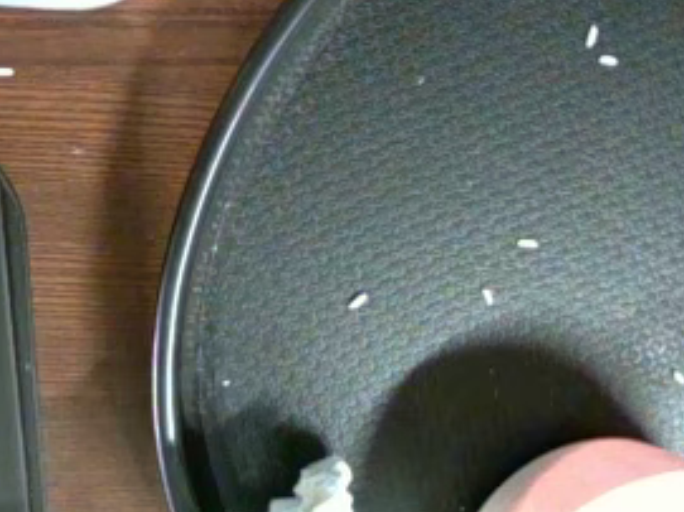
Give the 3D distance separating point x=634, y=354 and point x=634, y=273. 30 mm
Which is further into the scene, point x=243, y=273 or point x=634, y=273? point x=634, y=273
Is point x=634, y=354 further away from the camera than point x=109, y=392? yes
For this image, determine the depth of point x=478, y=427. 292 mm
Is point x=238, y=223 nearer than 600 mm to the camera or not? yes
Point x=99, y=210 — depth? 239 mm
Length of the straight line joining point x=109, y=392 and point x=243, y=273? 58 mm
